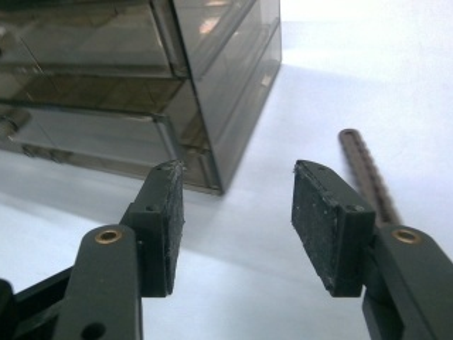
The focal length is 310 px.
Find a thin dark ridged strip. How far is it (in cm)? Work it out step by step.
Pixel: (368, 176)
Edge pixels: (357, 183), (380, 173)
Span in the image = √((380 − 357)² + (183 − 173)²) = 25 px
True span ≈ 1.2 cm
Depth = focal length × true span ÷ span in the image = 310 × 1.2 ÷ 25 = 14.9 cm
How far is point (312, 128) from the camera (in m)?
0.186
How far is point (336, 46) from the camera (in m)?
0.241
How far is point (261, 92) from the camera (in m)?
0.198
